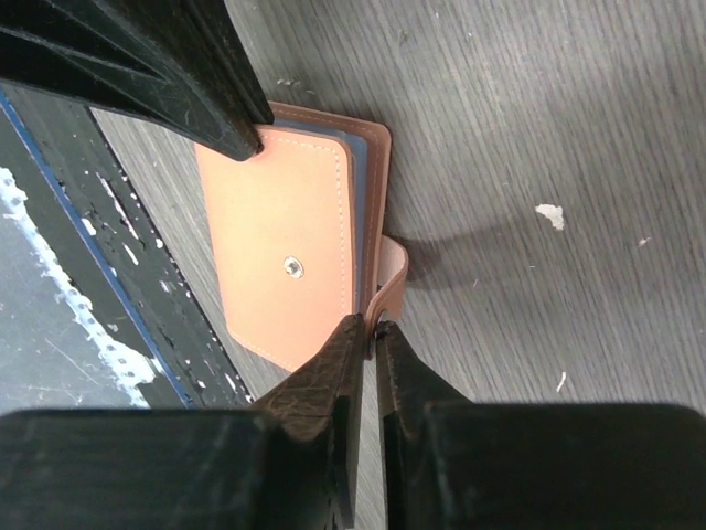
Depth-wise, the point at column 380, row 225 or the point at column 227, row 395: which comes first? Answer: the point at column 380, row 225
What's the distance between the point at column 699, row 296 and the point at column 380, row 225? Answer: 10.3 cm
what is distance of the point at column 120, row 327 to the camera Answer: 31.0 cm
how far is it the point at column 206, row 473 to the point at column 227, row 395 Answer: 27.5 cm
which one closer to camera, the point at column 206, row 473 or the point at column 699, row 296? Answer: the point at column 206, row 473
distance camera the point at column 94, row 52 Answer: 12.1 cm
